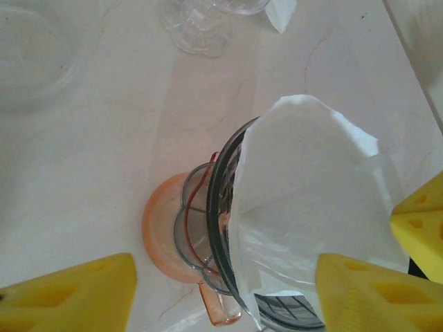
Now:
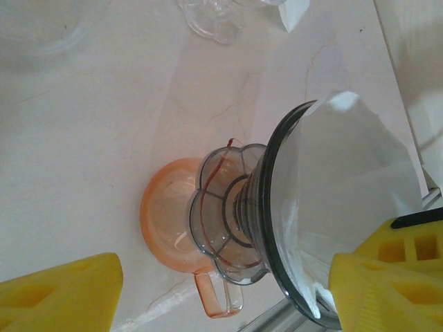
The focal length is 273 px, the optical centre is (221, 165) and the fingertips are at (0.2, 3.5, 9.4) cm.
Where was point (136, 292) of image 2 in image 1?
[146, 304]
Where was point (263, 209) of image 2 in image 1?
[211, 225]
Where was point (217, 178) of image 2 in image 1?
[200, 193]
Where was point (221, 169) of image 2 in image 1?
[204, 185]
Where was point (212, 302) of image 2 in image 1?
[214, 311]
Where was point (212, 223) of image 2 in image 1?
[198, 237]
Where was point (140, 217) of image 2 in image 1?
[143, 234]
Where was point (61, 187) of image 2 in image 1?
[69, 213]
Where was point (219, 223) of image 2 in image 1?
[205, 236]
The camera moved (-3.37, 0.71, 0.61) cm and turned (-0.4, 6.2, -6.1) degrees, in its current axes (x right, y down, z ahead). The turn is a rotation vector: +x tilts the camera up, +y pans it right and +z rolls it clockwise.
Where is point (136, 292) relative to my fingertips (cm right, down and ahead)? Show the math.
Same point in image 1: (146, 304)
Lens distortion: small
With the camera's turn undone = (146, 304) rotated by (0.4, -6.2, 6.1) degrees = (98, 296)
Parallax in x = 98 - 136 = -38 px
Pixels from centre = 98 - 221 = -123 px
Depth = (focal length × move right - pixels from centre × move ahead) / parallax = (273 × (-3.37) - (-123) × 0.61) / (-38) = (-920.01 - (-75.03)) / (-38) = -844.98 / (-38) = 22.2 cm
Right of the camera ≈ -7.0 cm
Down from the camera ≈ 10.5 cm
From the fingertips = (right, down, depth) - fingertips = (-7.0, 10.5, 22.2) - (0.2, 3.5, 9.4) = (-7.2, 7.0, 12.8) cm
Is that point where the fingertips would close? no
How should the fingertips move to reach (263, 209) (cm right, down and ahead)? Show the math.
Same point in image 1: (211, 225)
Lens distortion: small
With the camera's turn undone = (211, 225) rotated by (0.4, -6.2, 6.1) degrees = (175, 221)
Parallax in x = 175 - 263 = -88 px
Pixels from centre = 175 - 221 = -46 px
Depth = (focal length × move right - pixels from centre × move ahead) / parallax = (273 × (-3.37) - (-46) × 0.61) / (-88) = (-920.01 - (-28.06)) / (-88) = -891.95 / (-88) = 10.1 cm
Right of the camera = (x - centre x) × depth / focal length = (263 - 221) × 10.1 / 273 = 1.6 cm
Down from the camera = (y - centre y) × depth / focal length = (209 - 165) × 10.1 / 273 = 1.6 cm
From the fingertips = (right, down, depth) - fingertips = (1.6, 1.6, 10.1) - (0.2, 3.5, 9.4) = (1.4, -1.9, 0.7) cm
Is that point where the fingertips would close? maybe
